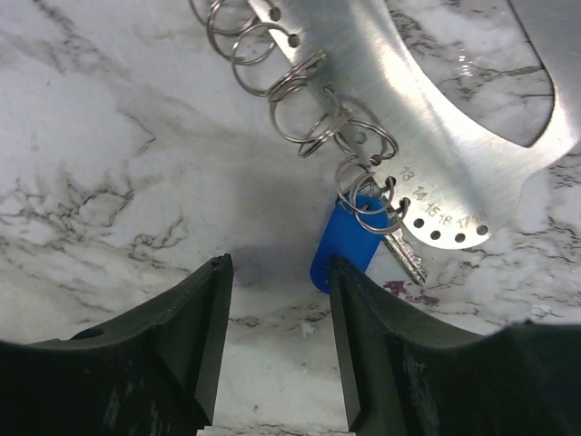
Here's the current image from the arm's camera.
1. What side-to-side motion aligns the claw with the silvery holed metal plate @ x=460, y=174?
Approximately 0.068 m right.
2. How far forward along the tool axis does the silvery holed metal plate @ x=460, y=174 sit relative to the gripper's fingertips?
0.017 m along the approach axis.
